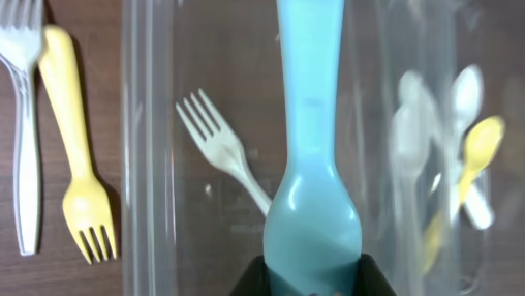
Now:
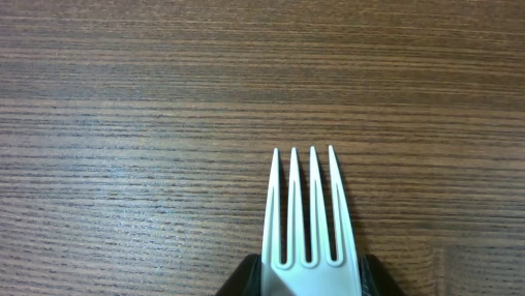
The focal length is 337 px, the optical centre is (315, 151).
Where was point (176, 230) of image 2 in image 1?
out of view
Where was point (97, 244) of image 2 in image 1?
out of view
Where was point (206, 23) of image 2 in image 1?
out of view
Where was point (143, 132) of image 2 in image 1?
out of view
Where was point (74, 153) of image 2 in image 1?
out of view
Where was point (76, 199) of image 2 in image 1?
out of view
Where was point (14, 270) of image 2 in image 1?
out of view
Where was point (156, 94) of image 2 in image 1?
out of view
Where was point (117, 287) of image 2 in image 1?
out of view
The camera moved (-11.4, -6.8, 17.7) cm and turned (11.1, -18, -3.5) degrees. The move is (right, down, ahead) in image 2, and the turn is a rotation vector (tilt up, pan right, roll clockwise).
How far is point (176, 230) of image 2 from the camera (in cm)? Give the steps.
Same point in image 1: out of view, so can't triangulate
Estimated depth ≈ 10.8 cm
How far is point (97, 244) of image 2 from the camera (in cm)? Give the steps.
Same point in image 1: out of view, so can't triangulate
Estimated depth ≈ 10.6 cm
